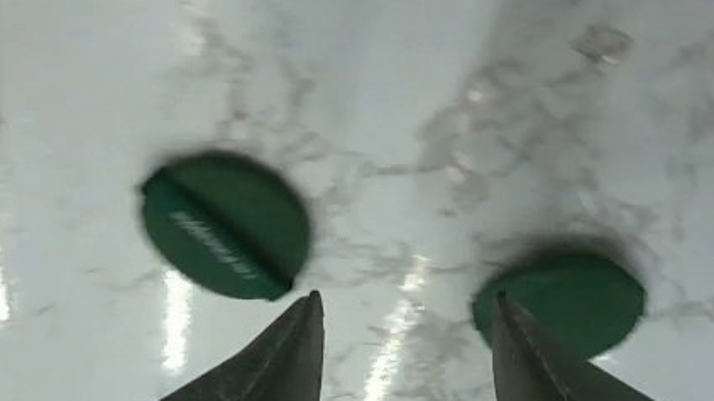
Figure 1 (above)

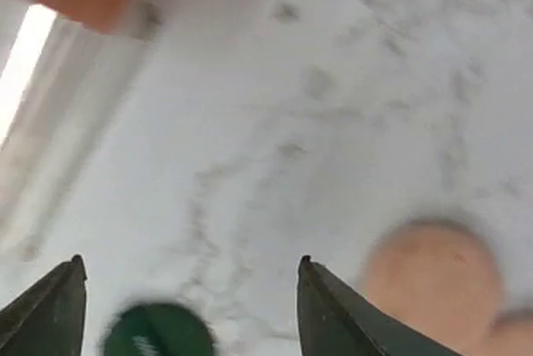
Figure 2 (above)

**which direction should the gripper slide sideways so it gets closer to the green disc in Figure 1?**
Left

